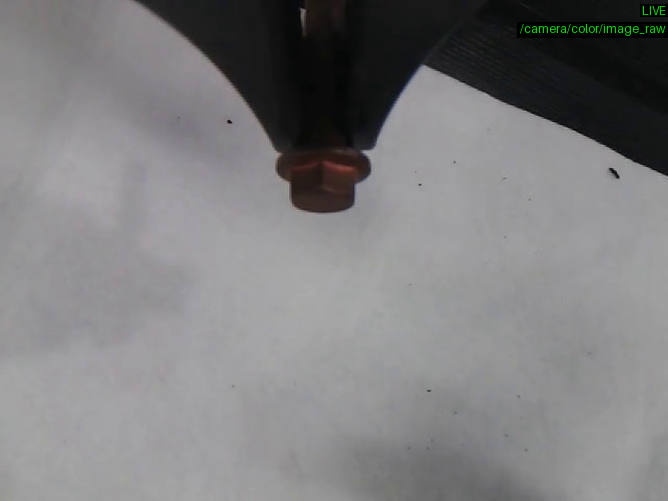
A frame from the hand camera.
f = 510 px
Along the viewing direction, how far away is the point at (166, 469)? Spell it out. Two hundred thirty-one millimetres
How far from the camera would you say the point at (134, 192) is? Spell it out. Two hundred thirty-six millimetres
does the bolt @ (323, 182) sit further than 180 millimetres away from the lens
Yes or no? No
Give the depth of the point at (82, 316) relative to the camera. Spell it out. Two hundred twenty-seven millimetres
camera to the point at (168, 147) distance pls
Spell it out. Two hundred forty-one millimetres
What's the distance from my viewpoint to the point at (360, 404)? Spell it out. Two hundred fifty-five millimetres
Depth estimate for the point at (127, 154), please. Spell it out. Two hundred thirty-seven millimetres
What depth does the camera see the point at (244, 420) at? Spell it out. Two hundred forty-one millimetres
